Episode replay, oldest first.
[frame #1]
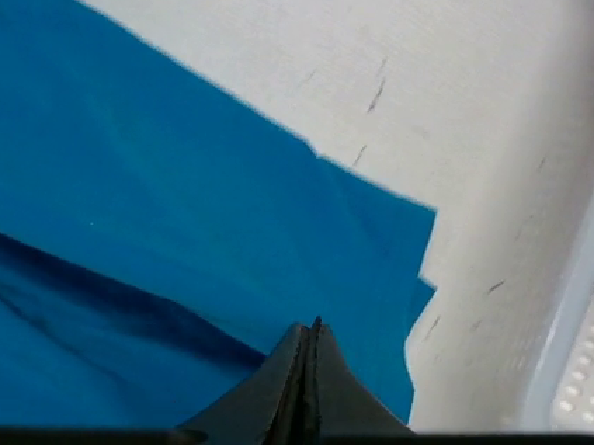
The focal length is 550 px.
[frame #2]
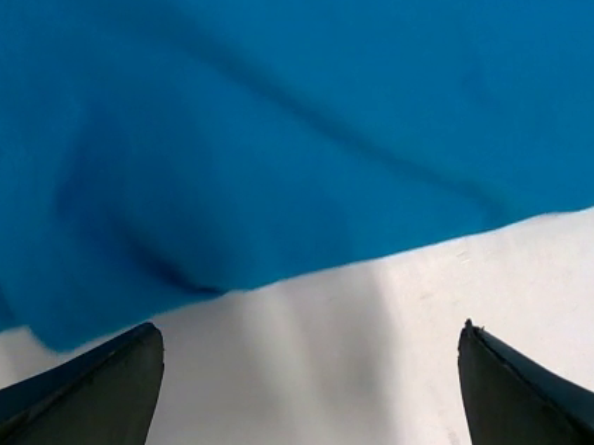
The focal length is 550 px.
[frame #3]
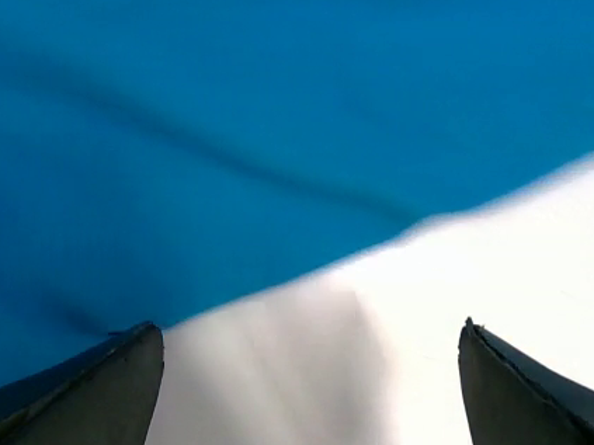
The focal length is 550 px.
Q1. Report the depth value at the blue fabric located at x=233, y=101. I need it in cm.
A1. 18.7 cm.

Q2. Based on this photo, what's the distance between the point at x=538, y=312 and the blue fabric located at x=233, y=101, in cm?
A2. 14.1 cm.

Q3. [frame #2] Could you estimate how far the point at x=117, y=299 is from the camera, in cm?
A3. 18.4 cm.

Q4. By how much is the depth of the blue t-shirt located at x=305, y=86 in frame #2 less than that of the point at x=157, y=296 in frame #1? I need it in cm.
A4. 10.0 cm.

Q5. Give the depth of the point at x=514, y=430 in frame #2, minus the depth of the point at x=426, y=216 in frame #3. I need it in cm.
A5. -10.4 cm.

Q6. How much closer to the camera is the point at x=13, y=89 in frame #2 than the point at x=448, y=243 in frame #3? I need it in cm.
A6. 3.0 cm.

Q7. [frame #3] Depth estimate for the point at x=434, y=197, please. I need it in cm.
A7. 19.8 cm.

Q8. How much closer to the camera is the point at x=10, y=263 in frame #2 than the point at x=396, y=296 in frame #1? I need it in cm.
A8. 11.4 cm.

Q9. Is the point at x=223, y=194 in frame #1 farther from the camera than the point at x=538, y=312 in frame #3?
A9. Yes.

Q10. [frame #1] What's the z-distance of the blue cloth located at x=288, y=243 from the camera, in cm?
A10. 29.5 cm.

